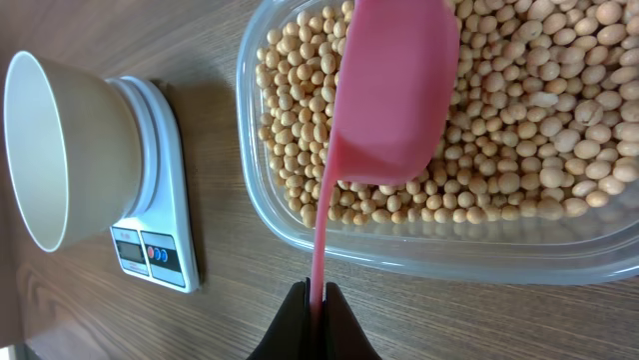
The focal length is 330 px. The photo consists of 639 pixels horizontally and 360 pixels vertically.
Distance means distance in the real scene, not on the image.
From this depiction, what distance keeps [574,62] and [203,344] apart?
0.369 meters

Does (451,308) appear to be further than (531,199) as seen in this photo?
Yes

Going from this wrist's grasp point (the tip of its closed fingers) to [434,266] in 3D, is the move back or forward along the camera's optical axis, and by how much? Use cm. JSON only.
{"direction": "forward", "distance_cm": 1.8}

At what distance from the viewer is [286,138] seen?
147 millimetres

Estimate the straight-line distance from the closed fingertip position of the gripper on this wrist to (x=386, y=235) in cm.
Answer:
4.6

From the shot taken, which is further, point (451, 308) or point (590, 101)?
point (451, 308)

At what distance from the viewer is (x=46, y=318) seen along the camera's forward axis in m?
0.700

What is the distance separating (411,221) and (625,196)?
66 mm

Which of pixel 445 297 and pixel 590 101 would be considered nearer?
pixel 590 101

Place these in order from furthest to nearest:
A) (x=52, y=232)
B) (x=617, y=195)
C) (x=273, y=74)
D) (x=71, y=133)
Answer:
(x=52, y=232) > (x=71, y=133) > (x=273, y=74) > (x=617, y=195)

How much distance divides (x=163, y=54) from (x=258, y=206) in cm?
25.3

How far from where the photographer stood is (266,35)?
145mm

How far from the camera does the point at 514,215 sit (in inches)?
4.52

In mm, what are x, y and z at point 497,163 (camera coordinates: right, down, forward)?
(68, -6, 120)

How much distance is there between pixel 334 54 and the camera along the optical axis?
134mm

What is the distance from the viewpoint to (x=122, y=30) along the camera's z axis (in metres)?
0.369

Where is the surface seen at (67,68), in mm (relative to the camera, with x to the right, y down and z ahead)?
(-197, -87, 253)

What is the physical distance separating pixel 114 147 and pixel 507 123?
0.883 feet

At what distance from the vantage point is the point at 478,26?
4.53 inches

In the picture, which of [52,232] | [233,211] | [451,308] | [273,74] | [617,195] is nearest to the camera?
[617,195]

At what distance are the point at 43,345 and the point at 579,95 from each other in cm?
103.5

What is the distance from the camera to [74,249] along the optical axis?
21.45 inches

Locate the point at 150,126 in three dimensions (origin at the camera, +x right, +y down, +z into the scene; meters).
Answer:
(-0.149, -0.047, 0.288)

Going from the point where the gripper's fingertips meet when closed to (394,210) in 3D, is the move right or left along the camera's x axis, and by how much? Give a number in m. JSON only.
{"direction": "right", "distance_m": 0.032}

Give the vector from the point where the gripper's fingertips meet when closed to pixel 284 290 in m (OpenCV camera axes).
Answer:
(-0.025, 0.052, 0.159)

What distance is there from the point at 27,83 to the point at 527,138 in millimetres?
391

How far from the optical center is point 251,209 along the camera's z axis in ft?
0.878
